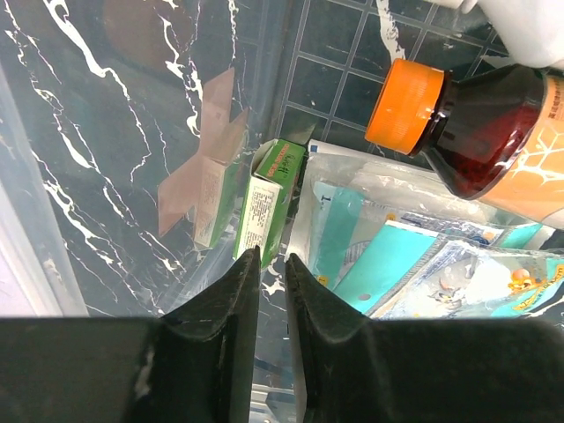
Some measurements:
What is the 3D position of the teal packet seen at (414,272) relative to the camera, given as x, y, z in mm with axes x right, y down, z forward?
(53, 23, 132)

